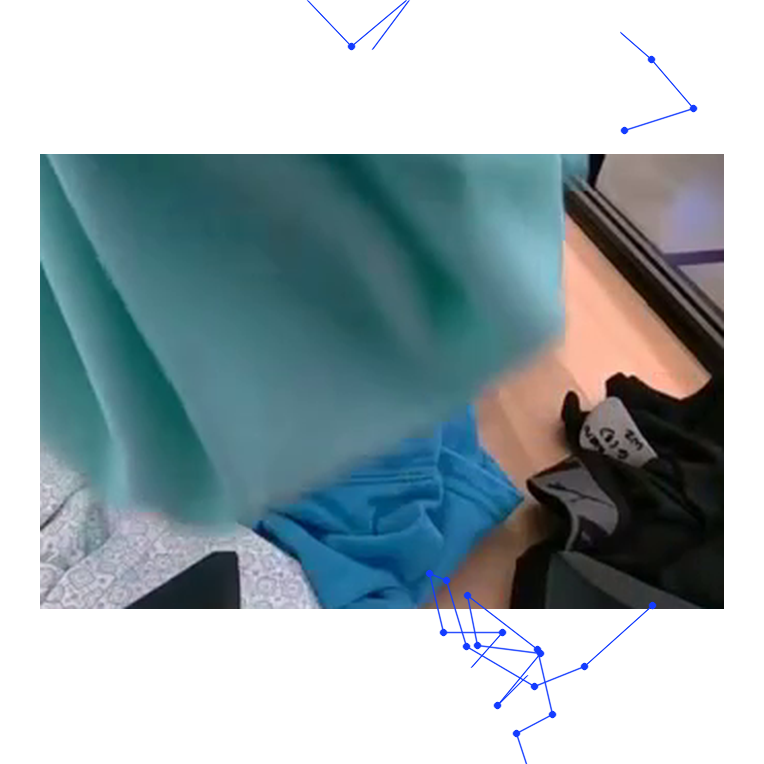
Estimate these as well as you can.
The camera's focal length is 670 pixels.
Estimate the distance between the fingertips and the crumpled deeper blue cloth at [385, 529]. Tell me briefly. roughly 7.5 inches
